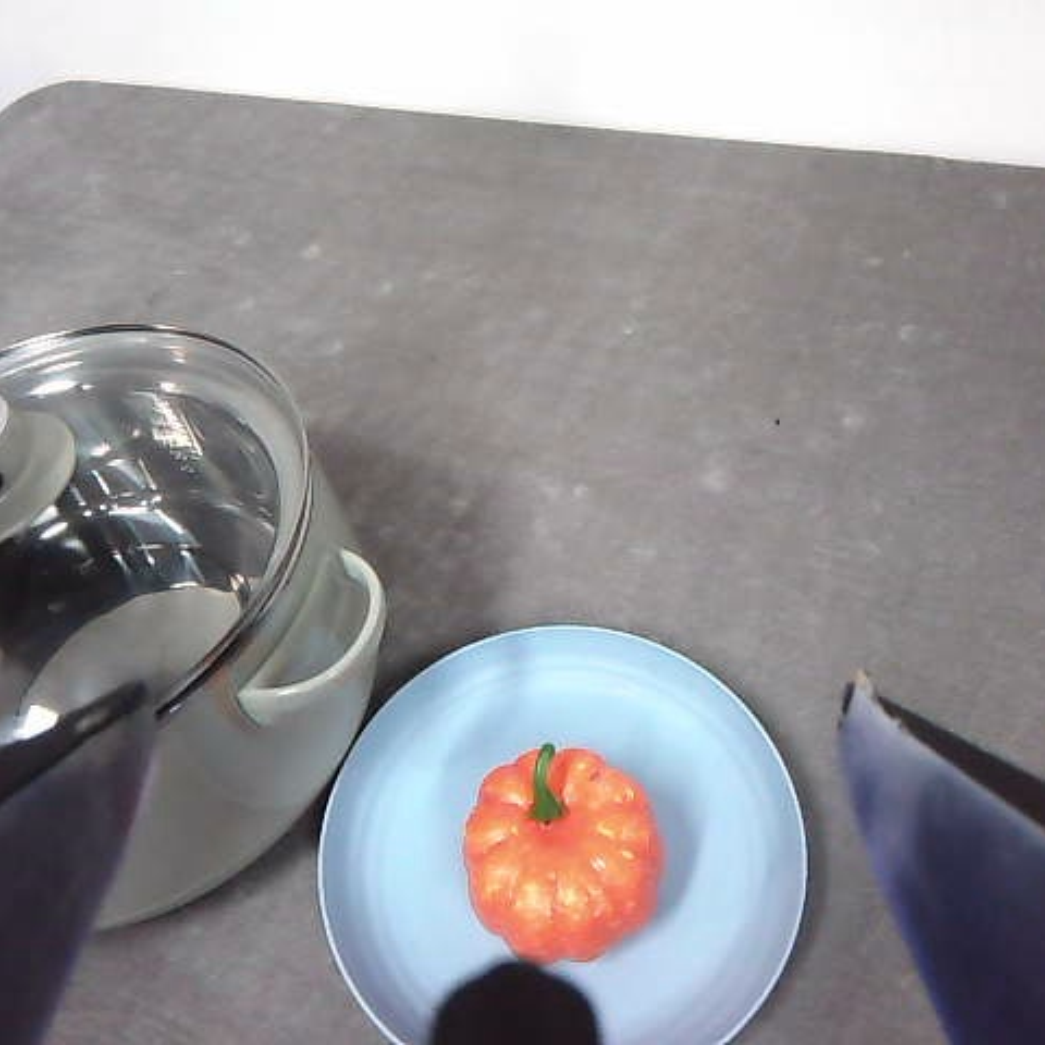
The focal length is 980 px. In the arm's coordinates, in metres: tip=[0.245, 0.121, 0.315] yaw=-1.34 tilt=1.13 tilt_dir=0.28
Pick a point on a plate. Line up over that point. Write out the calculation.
Plate: at (723, 763)
Spot straight below the gripper: below the picture
Gap right in the picture ≈ 0.074 m
Gap up in the picture ≈ 0.147 m
Picture right, in the arm's axes = (cos(yaw), sin(yaw)) = (cos(-1.34), sin(-1.34)) = (0.229, -0.973)
Picture up, in the arm's axes = (-sin(yaw), cos(yaw)) = (0.973, 0.229)
Move = gap right * picture right + gap up * picture up = 0.074 * (0.229, -0.973) + 0.147 * (0.973, 0.229) = (0.160, -0.038) m
Goal = tip + move = (0.245, 0.121) + (0.160, -0.038) = (0.405, 0.083) m
Length of the move = sqrt(0.160^2 + (-0.038)^2) = 0.164 m
Lined up already (within 0.02 m)? 0.164 >= 0.02, so no
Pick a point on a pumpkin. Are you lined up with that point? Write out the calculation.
Pumpkin: at (560, 854)
Spot straight below the gripper: below the picture
Gap right in the picture ≈ 0.001 m
Gap up in the picture ≈ 0.088 m
Picture right, in the arm's axes = (cos(yaw), sin(yaw)) = (cos(-1.34), sin(-1.34)) = (0.229, -0.973)
Picture up, in the arm's axes = (-sin(yaw), cos(yaw)) = (0.973, 0.229)
Move = gap right * picture right + gap up * picture up = 0.001 * (0.229, -0.973) + 0.088 * (0.973, 0.229) = (0.086, 0.019) m
Goal = tip + move = (0.245, 0.121) + (0.086, 0.019) = (0.331, 0.140) m
Length of the move = sqrt(0.086^2 + 0.019^2) = 0.088 m
Lined up (within 0.02 m)? 0.088 >= 0.02, so no
